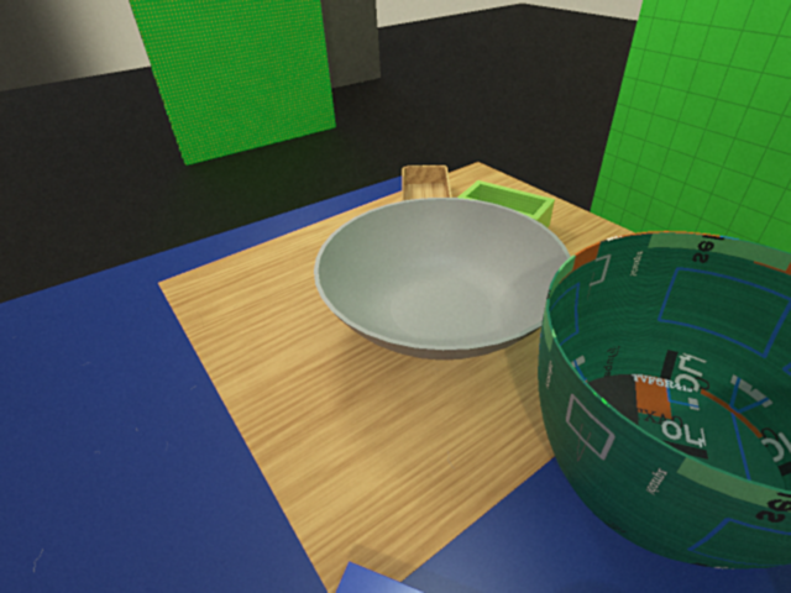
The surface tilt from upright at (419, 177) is 2 degrees.
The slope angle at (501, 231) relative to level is 56 degrees.
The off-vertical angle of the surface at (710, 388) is 25 degrees.
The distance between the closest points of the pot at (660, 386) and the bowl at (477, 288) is 1.0 cm.
